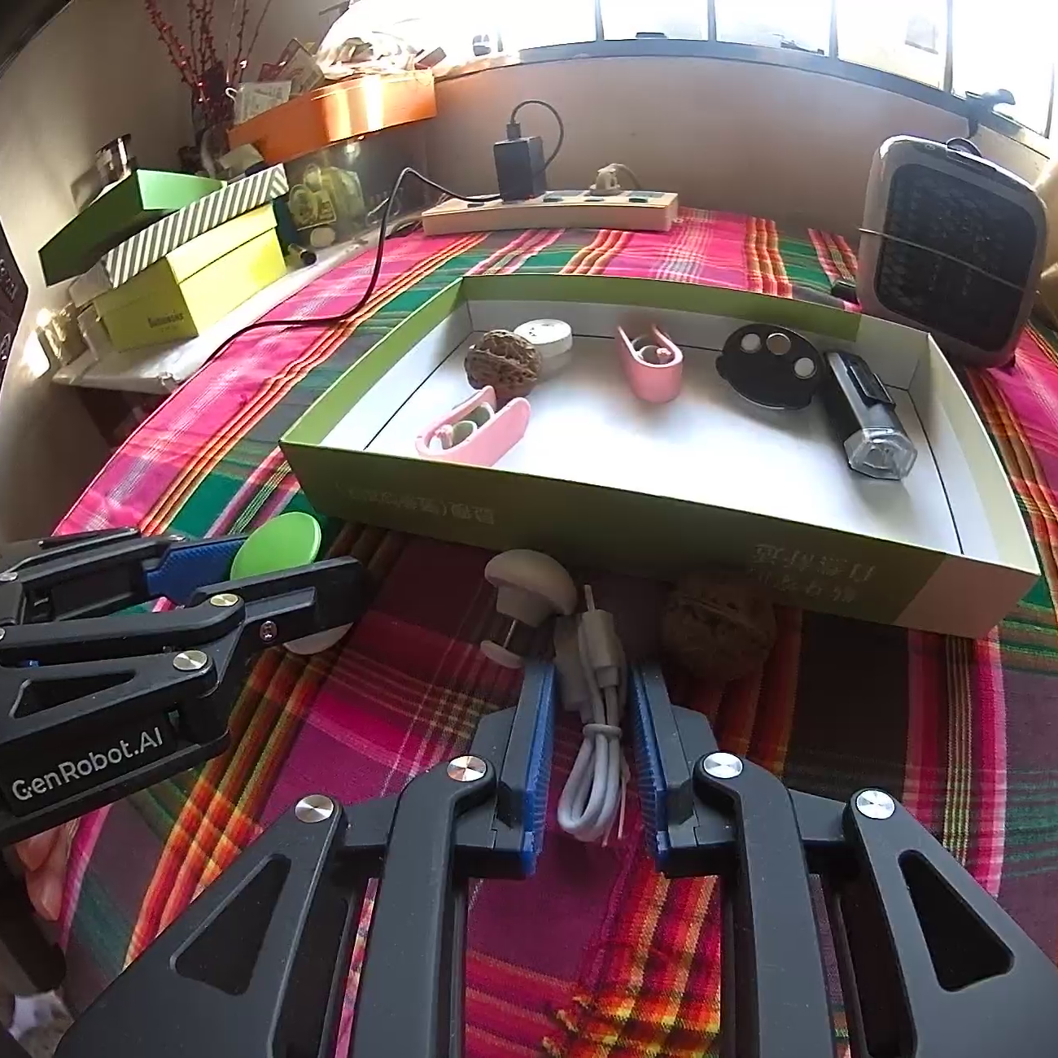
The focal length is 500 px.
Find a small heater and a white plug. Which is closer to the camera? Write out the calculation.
Small heater: at (954, 229), depth: about 18.1 cm
White plug: at (533, 585), depth: about 12.6 cm
Compare the depths: 12.6 < 18.1
Answer: white plug
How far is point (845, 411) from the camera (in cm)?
17.2
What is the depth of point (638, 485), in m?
0.171
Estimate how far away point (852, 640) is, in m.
0.130
